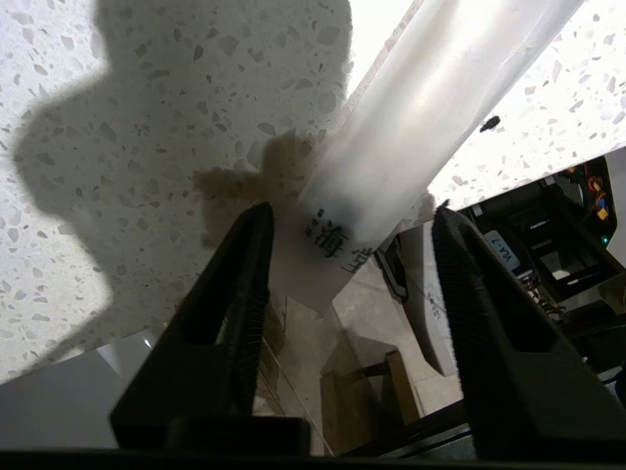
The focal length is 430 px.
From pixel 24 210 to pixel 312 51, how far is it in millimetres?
103

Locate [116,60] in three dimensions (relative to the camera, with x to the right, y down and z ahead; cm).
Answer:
(-5.5, -4.8, 11.8)

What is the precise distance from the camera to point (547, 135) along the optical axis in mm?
131

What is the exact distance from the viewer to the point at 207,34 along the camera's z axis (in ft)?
0.380

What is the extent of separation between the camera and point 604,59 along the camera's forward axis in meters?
0.122

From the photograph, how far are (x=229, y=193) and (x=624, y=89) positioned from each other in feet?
0.411

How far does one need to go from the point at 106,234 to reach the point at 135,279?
0.019 m

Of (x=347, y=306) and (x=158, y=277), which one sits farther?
(x=347, y=306)

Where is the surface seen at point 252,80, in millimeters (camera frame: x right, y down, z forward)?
(-17, -44, 121)

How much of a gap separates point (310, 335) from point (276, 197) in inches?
44.85

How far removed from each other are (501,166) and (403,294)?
2.912 ft

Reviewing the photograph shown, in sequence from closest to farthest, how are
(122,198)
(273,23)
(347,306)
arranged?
(273,23), (122,198), (347,306)

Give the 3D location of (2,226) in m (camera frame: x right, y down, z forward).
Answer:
(-0.101, -0.003, 0.138)

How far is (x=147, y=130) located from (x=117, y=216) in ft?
0.102

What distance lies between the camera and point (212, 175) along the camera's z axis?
133 millimetres

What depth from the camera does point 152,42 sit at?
116 mm

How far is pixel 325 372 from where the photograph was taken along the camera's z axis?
4.175ft

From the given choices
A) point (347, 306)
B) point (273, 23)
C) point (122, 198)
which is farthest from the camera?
point (347, 306)

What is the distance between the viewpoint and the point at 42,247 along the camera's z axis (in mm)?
142

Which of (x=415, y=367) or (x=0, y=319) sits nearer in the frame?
(x=0, y=319)

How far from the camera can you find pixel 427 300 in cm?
93.5

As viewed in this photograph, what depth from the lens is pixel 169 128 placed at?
12.6 centimetres
